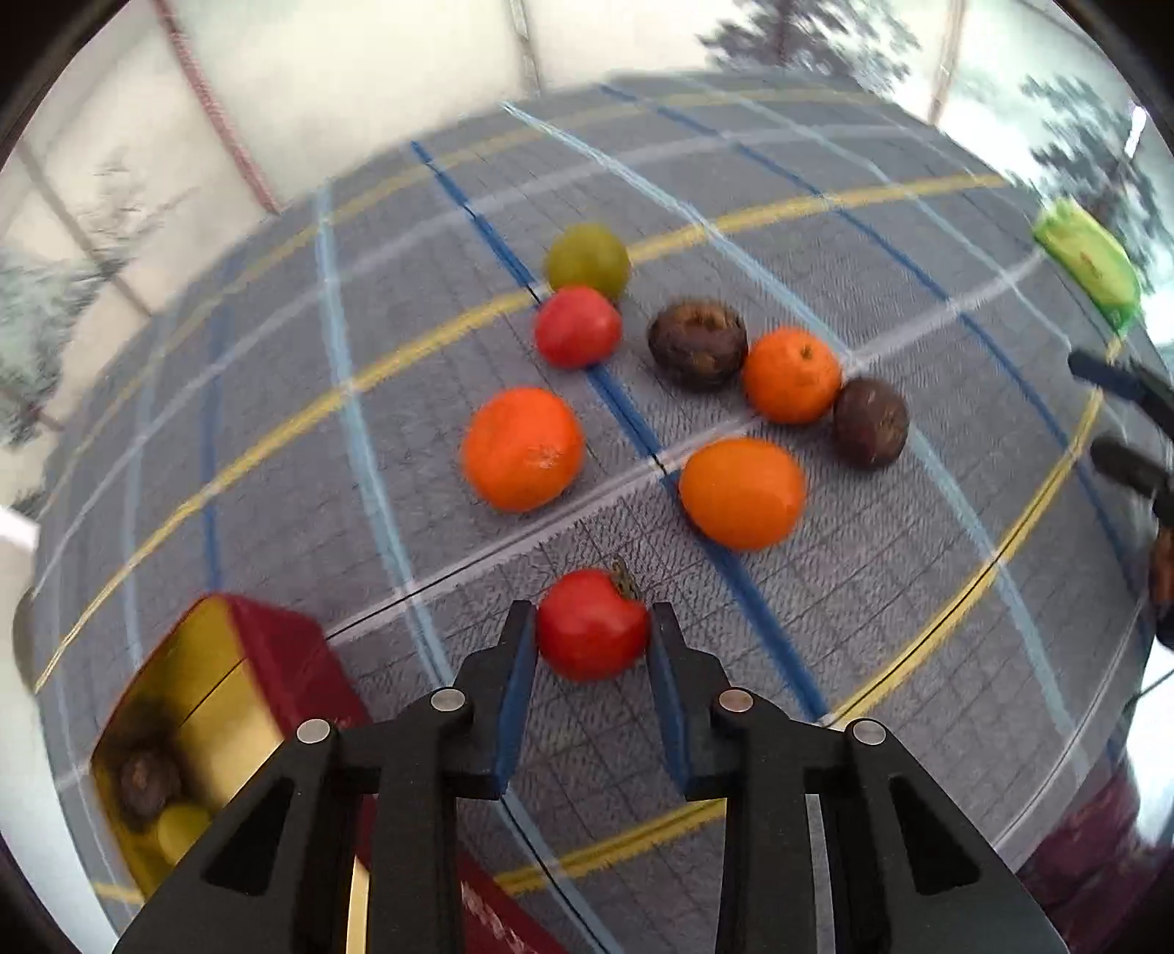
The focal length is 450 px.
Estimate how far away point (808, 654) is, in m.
0.13
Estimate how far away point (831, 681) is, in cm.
12.5
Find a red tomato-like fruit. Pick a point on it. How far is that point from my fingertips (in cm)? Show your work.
Where the fingertips would meet: at (588, 614), depth ≈ 13.1 cm
Red tomato-like fruit: at (593, 634), depth ≈ 11.1 cm
Forward = object depth - fingertip depth = 11.1 - 13.1 = -2.0 cm
Right of the fingertips ≈ 0.1 cm
Down from the fingertips ≈ 0.0 cm
Total distance = √(forward² + right² + down²) = √((-2.0)² + 0.1² + 0.0²) = 2.0 cm
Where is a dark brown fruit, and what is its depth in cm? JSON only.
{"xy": [698, 336], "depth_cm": 15.5}
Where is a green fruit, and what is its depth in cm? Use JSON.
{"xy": [588, 256], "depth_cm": 16.9}
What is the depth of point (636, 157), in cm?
25.4
